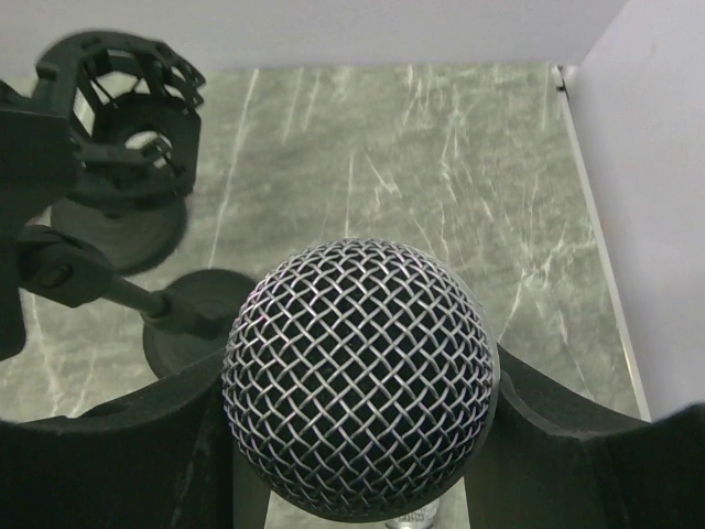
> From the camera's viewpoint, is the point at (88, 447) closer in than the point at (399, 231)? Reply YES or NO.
YES
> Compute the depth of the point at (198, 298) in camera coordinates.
around 41.6 cm
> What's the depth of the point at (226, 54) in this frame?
around 47.7 cm
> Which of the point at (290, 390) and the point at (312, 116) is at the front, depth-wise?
the point at (290, 390)
